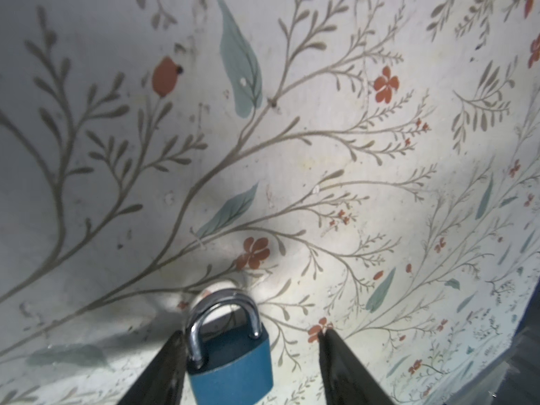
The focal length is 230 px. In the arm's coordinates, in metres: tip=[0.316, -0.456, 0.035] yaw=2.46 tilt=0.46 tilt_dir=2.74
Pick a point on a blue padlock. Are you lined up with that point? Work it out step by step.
Blue padlock: pixel (229, 369)
Where the gripper would land: (235, 315)
Error right in the picture ≈ -0.008 m
Error up in the picture ≈ -0.011 m
Picture right, in the arm's axes = (cos(yaw), sin(yaw)) = (cos(2.46), sin(2.46)) = (-0.777, 0.630)
Picture up, in the arm's axes = (-sin(yaw), cos(yaw)) = (-0.630, -0.777)
Move = error right × picture right + error up × picture up = -0.008 × (-0.777, 0.630) + (-0.011) × (-0.630, -0.777) = (0.013, 0.004) m
New position = tip + move = (0.316, -0.456) + (0.013, 0.004) = (0.329, -0.452) m
Distance to move = √(0.013² + 0.004²) = 0.014 m
Lined up (within 0.02 m)? 0.014 < 0.02, so yes
